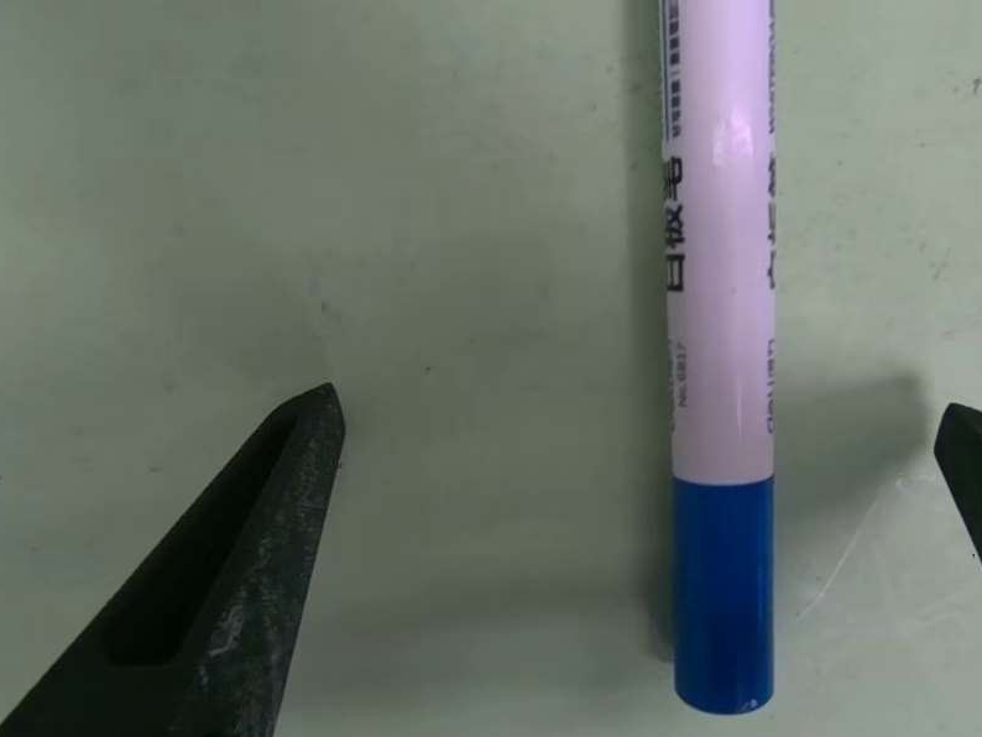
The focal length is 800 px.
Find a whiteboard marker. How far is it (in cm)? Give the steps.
Location: (730, 591)
Opposite edges: (670, 357), (775, 355)
Apparent span = sqrt((775 - 670)^2 + (357 - 355)^2) = 105 px
Real span ≈ 1.5 cm
Distance = focal length * real span / apparent span = 800 * 1.5 / 105 = 11.4 cm
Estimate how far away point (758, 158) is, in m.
0.105
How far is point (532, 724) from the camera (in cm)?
13.9
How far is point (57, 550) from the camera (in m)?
0.125
